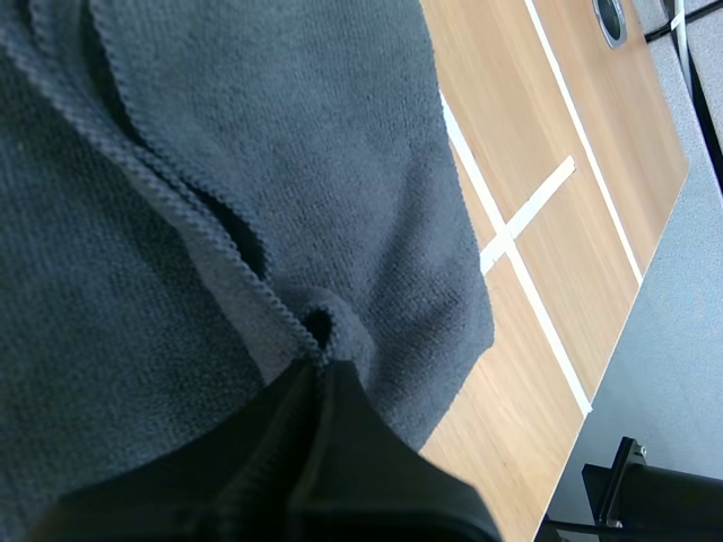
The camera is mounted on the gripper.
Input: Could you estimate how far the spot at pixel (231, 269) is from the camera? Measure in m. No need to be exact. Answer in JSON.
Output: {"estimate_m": 0.12}
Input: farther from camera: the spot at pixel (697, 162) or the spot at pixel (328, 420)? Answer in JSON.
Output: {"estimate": "spot at pixel (697, 162)"}
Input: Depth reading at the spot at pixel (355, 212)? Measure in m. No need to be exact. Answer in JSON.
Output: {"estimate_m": 0.17}
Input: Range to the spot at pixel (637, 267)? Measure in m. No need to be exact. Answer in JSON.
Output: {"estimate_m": 0.41}
